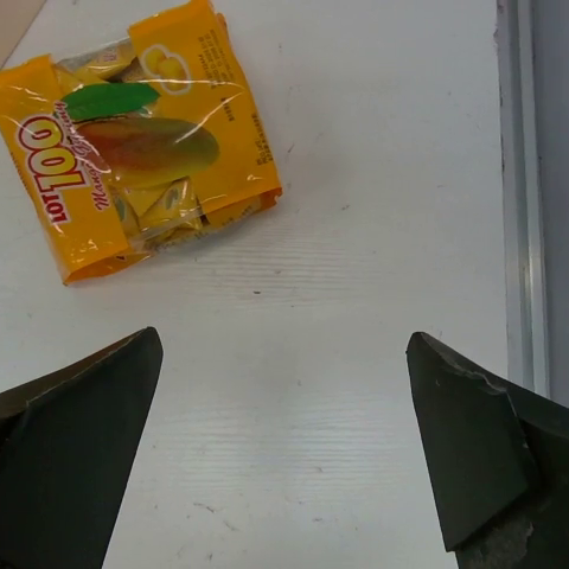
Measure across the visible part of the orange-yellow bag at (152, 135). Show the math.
Actual span ~ 14.8 cm
Endpoints: (24, 183), (251, 99)
Span in the image = sqrt((251 - 24)**2 + (183 - 99)**2) = 242 px
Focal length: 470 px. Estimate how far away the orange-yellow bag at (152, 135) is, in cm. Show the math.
Distance = focal length * actual span / span in the image = 470 * 14.8 / 242 = 28.7 cm
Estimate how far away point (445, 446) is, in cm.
11.3
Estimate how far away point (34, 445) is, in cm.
8.0
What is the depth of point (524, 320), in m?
0.363
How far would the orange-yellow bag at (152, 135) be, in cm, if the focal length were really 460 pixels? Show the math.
Distance = focal length * actual span / span in the image = 460 * 14.8 / 242 = 28.1 cm
